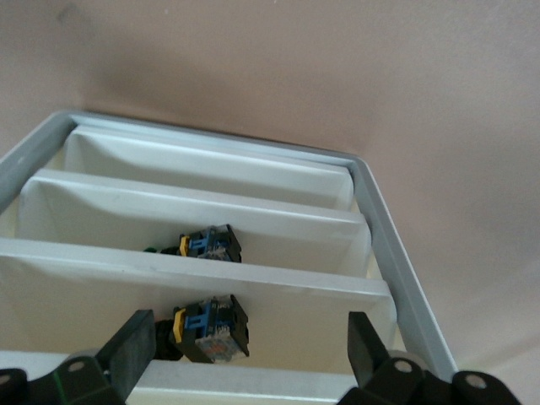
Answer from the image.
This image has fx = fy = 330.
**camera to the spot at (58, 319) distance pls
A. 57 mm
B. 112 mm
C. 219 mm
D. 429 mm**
C

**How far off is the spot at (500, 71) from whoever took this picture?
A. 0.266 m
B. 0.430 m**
A

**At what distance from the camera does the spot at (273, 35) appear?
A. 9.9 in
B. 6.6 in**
A

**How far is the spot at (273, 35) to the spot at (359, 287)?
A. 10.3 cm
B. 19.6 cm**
B

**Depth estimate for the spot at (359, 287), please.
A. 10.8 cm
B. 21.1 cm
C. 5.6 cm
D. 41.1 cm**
B

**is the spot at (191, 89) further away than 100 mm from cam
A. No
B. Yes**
B

